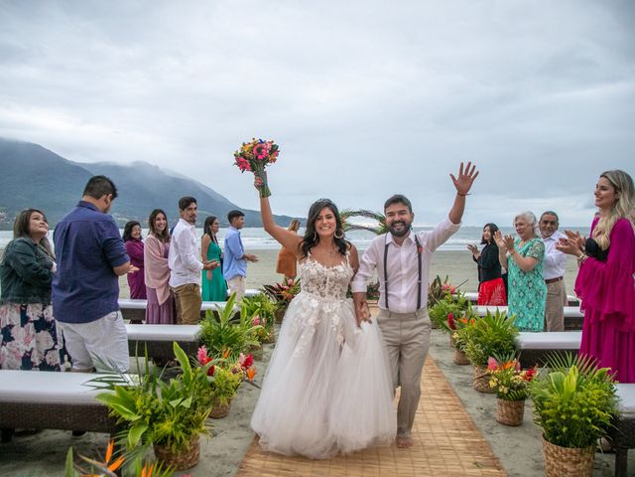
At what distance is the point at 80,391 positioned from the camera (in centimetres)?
354

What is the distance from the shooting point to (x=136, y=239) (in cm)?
780

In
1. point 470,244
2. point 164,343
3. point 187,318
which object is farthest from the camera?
point 470,244

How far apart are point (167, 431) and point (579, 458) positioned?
283 centimetres

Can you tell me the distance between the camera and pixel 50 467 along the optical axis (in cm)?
369

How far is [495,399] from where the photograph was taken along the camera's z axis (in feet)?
17.0

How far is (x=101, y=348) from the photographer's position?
404cm

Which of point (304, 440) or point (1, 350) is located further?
point (1, 350)

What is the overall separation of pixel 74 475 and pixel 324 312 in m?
2.16

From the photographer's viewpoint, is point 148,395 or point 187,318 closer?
point 148,395

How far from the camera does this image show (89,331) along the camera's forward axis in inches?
157

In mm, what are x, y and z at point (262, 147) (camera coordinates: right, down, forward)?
(-500, -825, 4324)

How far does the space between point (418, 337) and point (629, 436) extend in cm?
155

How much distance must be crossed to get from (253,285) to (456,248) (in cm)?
2872

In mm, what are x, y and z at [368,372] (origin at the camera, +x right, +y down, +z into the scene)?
(410, 1070, 3814)

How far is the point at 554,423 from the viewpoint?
133 inches

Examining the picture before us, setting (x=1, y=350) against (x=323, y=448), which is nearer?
(x=323, y=448)

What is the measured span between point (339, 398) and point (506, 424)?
72.1 inches

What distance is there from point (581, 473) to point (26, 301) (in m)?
4.81

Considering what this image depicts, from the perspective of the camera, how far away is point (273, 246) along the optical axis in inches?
1735

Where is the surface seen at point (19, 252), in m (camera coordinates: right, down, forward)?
(-2.73, 0.13, 4.36)

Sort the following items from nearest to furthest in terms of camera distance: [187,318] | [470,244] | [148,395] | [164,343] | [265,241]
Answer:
[148,395] → [164,343] → [187,318] → [470,244] → [265,241]

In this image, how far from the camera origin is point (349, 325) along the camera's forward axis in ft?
13.1
